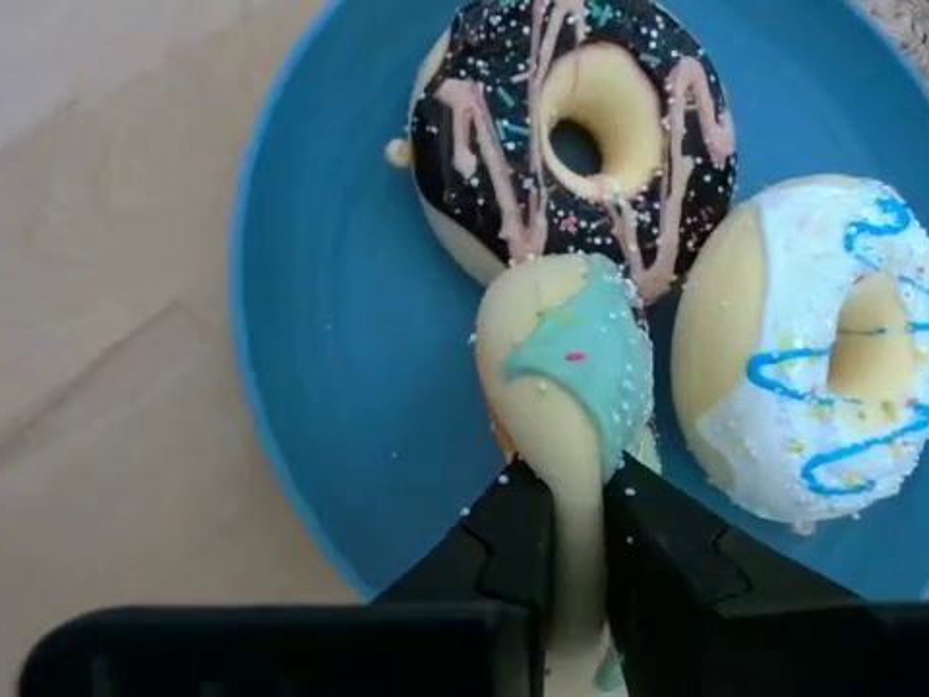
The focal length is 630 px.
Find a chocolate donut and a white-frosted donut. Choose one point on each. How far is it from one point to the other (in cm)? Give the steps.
Chocolate donut: at (537, 64), depth ≈ 13.9 cm
White-frosted donut: at (813, 332), depth ≈ 13.2 cm
Gap across the image ≈ 8.3 cm
Depth gap = 13.9 - 13.2 = 0.7 cm
Total distance = √(gap across the image² + depth gap²) = √(8.3² + 0.7²) = 8.3 cm
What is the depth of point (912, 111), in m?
0.174
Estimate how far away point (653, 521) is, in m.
0.076
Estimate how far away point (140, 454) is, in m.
0.133
